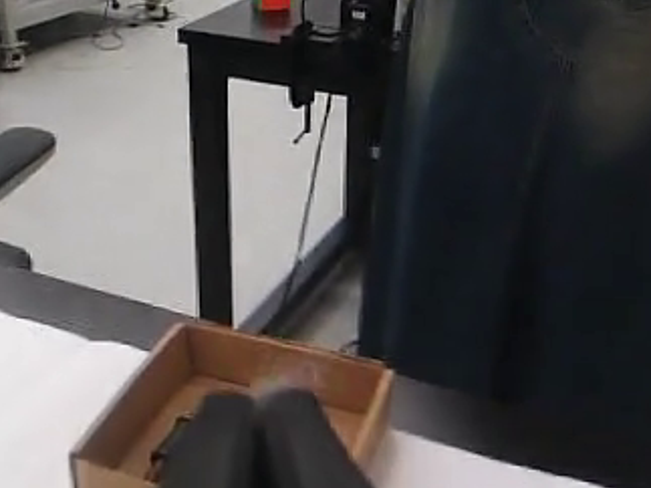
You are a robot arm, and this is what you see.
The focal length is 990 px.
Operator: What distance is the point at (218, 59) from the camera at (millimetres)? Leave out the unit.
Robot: 1513
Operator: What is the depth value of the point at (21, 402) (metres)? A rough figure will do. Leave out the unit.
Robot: 0.65
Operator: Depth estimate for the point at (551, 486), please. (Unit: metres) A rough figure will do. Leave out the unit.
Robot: 0.61
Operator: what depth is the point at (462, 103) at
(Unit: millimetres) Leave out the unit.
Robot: 1122
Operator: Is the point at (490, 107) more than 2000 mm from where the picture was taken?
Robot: No.
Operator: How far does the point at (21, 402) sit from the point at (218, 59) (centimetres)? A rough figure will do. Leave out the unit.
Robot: 95
